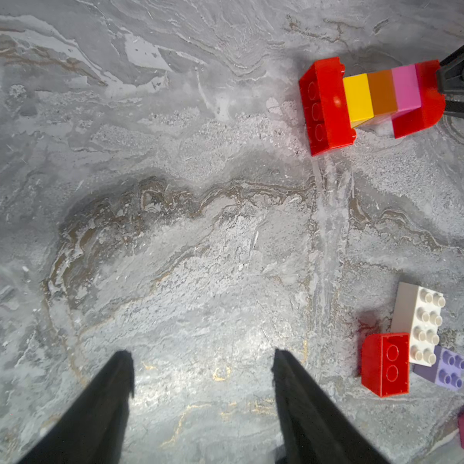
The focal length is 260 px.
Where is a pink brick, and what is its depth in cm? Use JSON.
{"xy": [404, 74], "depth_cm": 20.3}
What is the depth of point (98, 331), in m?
0.178
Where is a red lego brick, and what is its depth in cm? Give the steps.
Pixel: (386, 369)
Edge pixels: (362, 365), (409, 364)
Size in the image = √((409 − 362)² + (365 − 364)²) = 47 px
True size ≈ 3.9 cm
Depth = focal length × true size / size in the image = 260 × 3.9 / 47 = 21.6 cm
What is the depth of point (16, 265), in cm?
16.5
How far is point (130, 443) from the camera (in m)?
0.183
